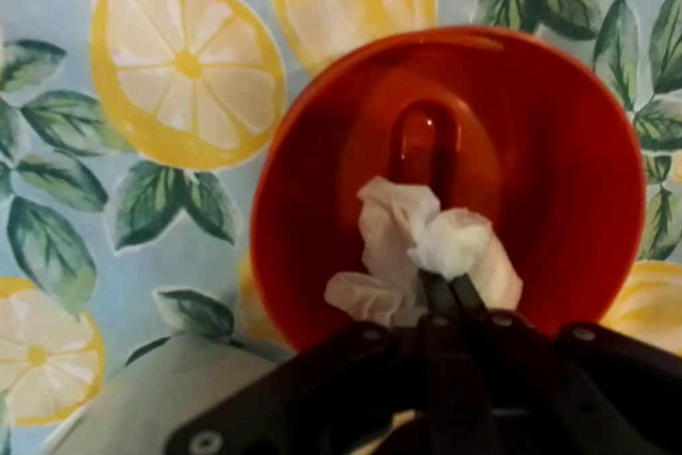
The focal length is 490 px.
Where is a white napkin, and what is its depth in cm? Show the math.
Position in the image: (445, 243)
Endpoints: (364, 248), (518, 277)
Apparent size = √((518 − 364)² + (277 − 248)²) = 157 px
Physical size ≈ 5.5 cm
Depth = focal length × physical size ÷ apparent size = 490 × 5.5 ÷ 157 = 17.2 cm
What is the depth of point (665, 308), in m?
0.24
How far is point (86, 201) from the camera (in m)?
0.21
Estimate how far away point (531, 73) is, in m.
0.17
